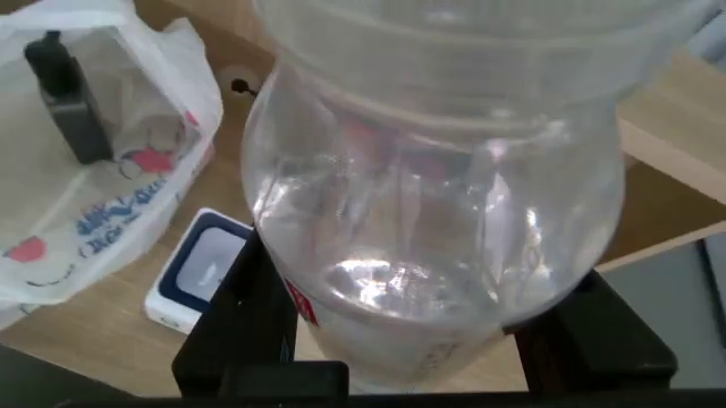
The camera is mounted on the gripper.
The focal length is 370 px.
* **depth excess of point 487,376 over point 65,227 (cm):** 7
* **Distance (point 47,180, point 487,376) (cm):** 55
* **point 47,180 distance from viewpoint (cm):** 40
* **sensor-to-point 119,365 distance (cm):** 35
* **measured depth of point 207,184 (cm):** 46
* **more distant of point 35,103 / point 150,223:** point 35,103
